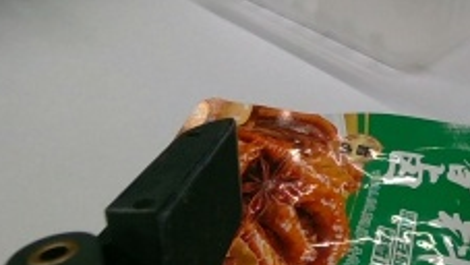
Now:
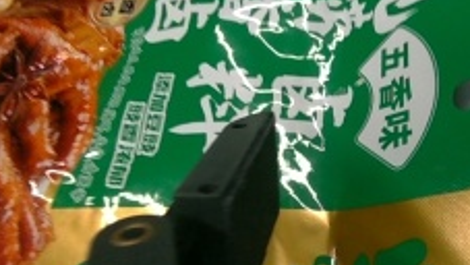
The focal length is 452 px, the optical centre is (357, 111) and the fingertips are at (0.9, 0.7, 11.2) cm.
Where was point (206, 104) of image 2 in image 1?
[448, 243]
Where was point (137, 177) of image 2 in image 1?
out of view
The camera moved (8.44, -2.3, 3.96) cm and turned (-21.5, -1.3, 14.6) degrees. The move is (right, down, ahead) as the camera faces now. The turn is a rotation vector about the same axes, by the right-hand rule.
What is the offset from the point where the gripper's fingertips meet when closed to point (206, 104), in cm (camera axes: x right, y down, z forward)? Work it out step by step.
Match in image 1: (448, 243)
Lens distortion: small
Corrected for the turn = (448, 243) rotated by (21.5, 1.3, -14.6) degrees = (464, 44)
Shift in x = 464 - 206 = 258 px
Pixels from centre = 464 - 357 = 107 px
Depth = (focal length * move right - pixels from centre * move ahead) / shift = (452 * 8.44 - 107 * 3.96) / 258 = (3814.88 - 423.72) / 258 = 3391.16 / 258 = 13.1 cm
Right of the camera = (x - centre x) * depth / focal length = (206 - 357) * 13.1 / 452 = -4.4 cm
Down from the camera = (y - centre y) * depth / focal length = (104 - 111) * 13.1 / 452 = -0.2 cm
Offset = (right, down, depth) - fingertips = (-4.4, -0.2, 13.1) - (0.9, 0.7, 11.2) = (-5.3, -0.9, 1.9) cm
Would closing now pinch that exact spot? no
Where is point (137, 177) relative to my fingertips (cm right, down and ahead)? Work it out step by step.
Match in image 1: out of view, so can't triangulate
Depth by eye ~ 12.5 cm
Right of the camera = (x - centre x) * depth / focal length = (137 - 357) * 12.5 / 452 = -6.1 cm
Down from the camera = (y - centre y) * depth / focal length = (177 - 111) * 12.5 / 452 = 1.8 cm
Offset = (right, down, depth) - fingertips = (-6.1, 1.8, 12.5) - (0.9, 0.7, 11.2) = (-7.0, 1.1, 1.3) cm
Would closing now pinch that exact spot? no
